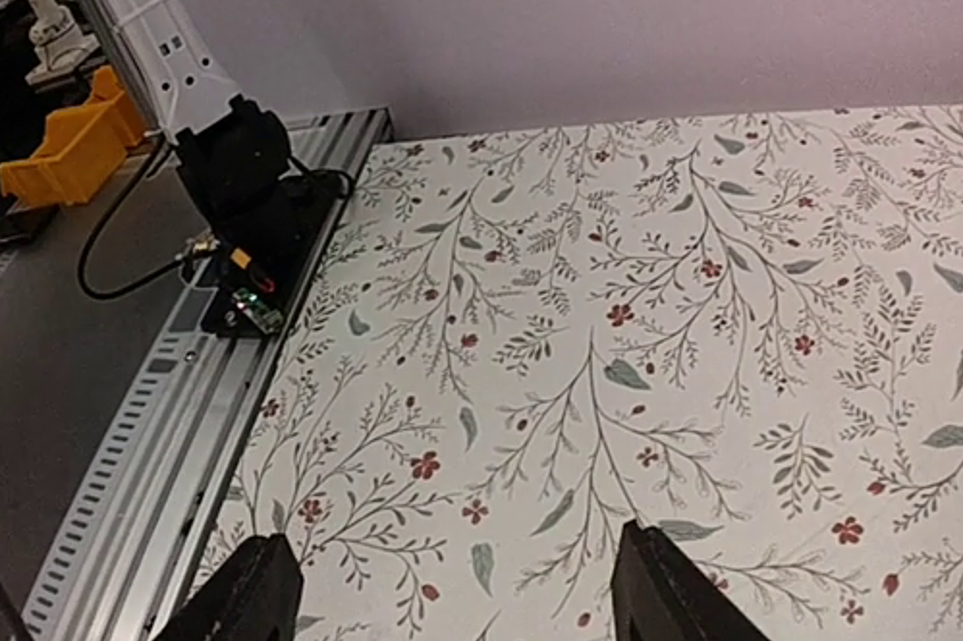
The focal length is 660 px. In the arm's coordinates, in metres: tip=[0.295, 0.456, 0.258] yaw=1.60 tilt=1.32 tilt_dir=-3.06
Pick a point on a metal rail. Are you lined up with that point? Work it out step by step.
Metal rail: at (172, 427)
Spot straight below the gripper: below the picture
Gap right in the picture ~ -0.265 m
Gap up in the picture ~ 0.213 m
Picture right, in the arm's axes = (cos(yaw), sin(yaw)) = (cos(1.60), sin(1.60)) = (-0.029, 1.000)
Picture up, in the arm's axes = (-sin(yaw), cos(yaw)) = (-1.000, -0.029)
Move = gap right * picture right + gap up * picture up = -0.265 * (-0.029, 1.000) + 0.213 * (-1.000, -0.029) = (-0.205, -0.271) m
New position = tip + move = (0.295, 0.456) + (-0.205, -0.271) = (0.090, 0.185) m
Length of the move = sqrt((-0.205)**2 + (-0.271)**2) = 0.340 m
Lined up (within 0.02 m)? 0.340 >= 0.02, so no
